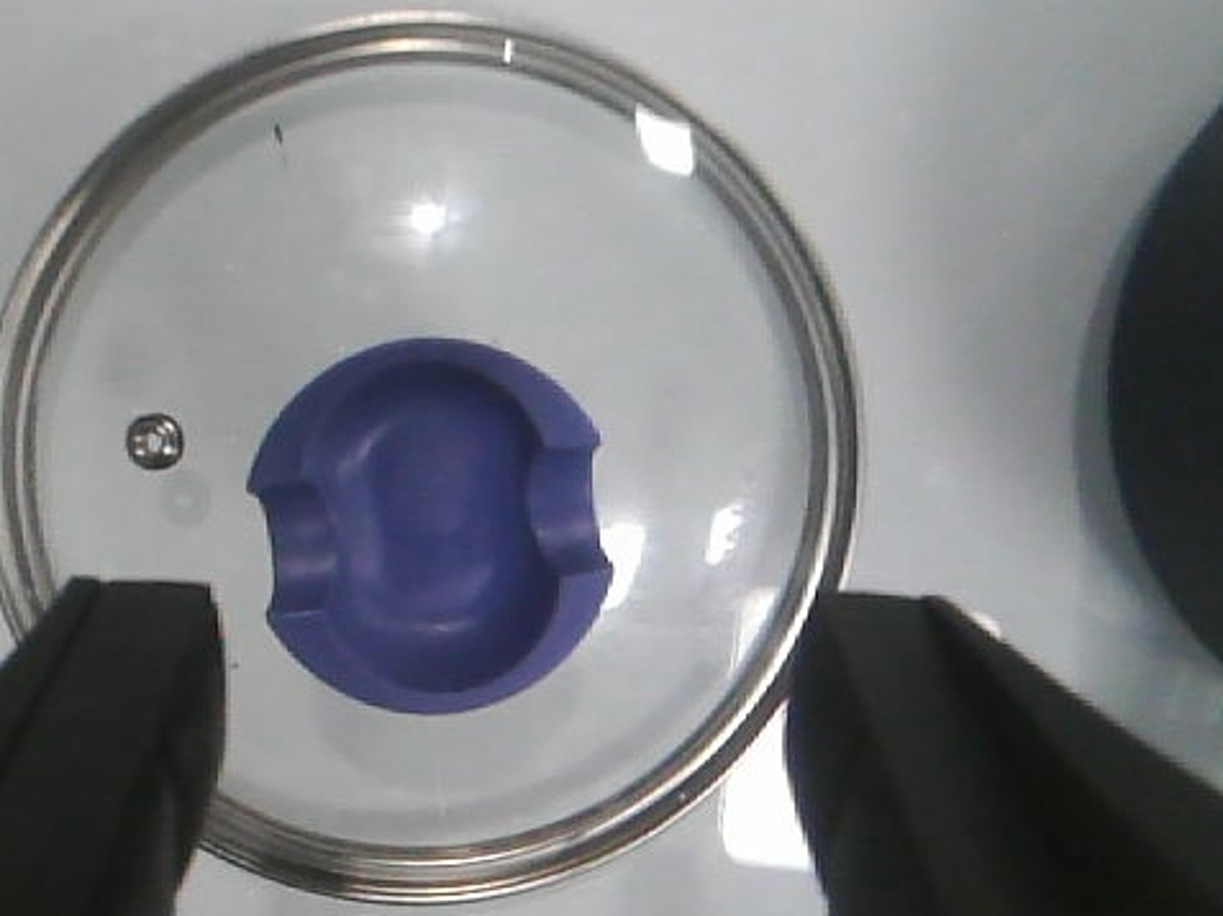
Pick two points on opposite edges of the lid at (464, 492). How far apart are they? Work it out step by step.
Real size ≈ 17.8 cm
Edges: (136, 120), (717, 778)
Size in pixels = √((717 − 136)² + (778 − 120)²) = 878 px
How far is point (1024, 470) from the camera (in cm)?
26.5
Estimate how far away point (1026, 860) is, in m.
0.081
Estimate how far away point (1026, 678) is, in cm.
9.3
